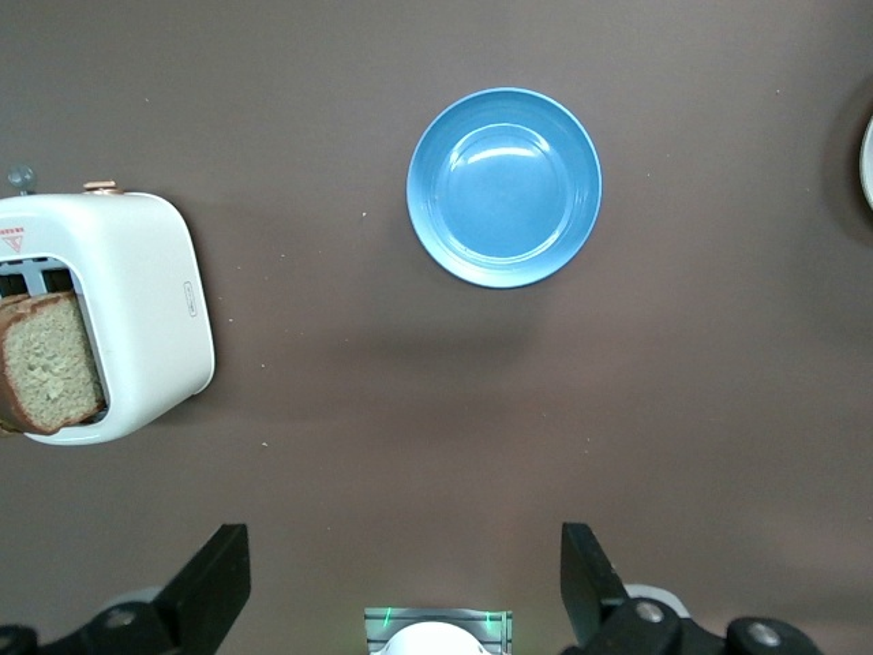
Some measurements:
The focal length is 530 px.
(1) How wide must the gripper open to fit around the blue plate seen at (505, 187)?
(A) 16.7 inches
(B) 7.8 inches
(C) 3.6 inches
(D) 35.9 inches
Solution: (B)
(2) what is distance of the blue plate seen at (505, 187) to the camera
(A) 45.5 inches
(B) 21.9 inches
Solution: (B)
